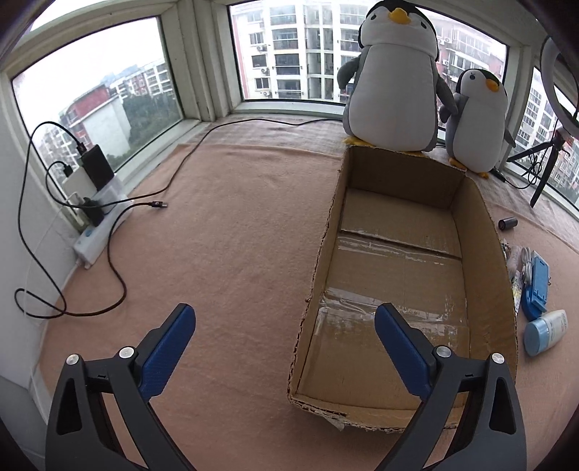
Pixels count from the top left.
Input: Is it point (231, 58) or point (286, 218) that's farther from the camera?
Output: point (231, 58)
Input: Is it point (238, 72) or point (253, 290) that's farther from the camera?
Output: point (238, 72)
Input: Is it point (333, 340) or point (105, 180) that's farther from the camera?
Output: point (105, 180)
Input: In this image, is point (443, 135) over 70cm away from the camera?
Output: no
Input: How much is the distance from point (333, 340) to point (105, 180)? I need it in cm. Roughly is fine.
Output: 38cm
